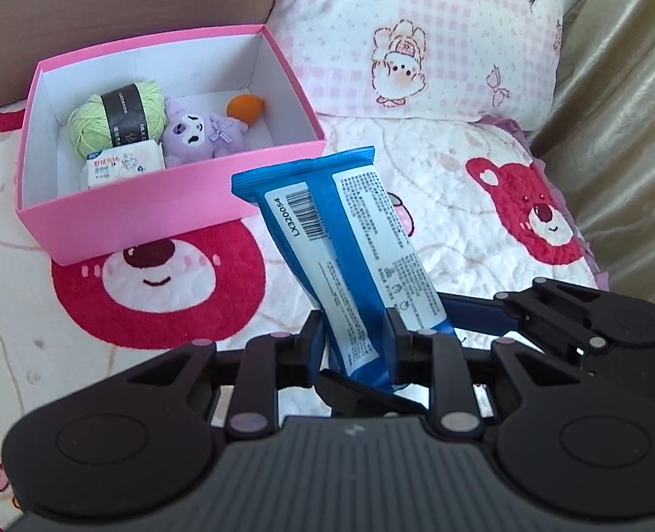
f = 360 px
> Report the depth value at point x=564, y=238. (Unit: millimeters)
499
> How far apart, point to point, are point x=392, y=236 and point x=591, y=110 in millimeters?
894
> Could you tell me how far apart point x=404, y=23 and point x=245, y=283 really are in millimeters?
419
